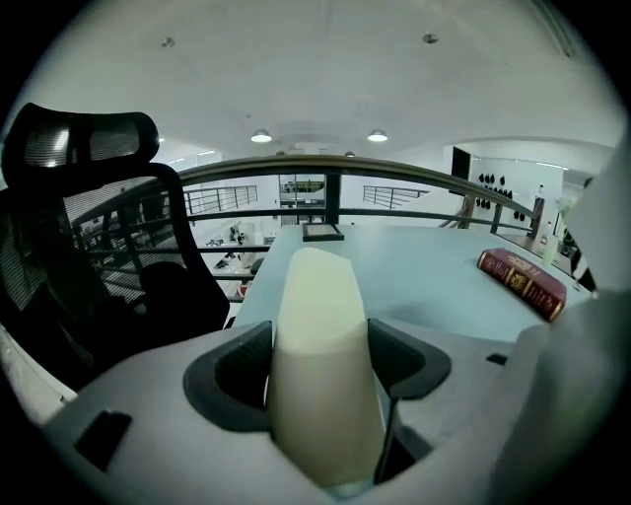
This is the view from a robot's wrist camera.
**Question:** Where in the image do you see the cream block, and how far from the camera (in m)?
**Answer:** [321, 344], 0.08 metres

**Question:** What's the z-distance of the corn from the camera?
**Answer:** I can't see the corn here.

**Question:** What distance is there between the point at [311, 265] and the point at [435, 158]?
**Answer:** 4.90 metres.

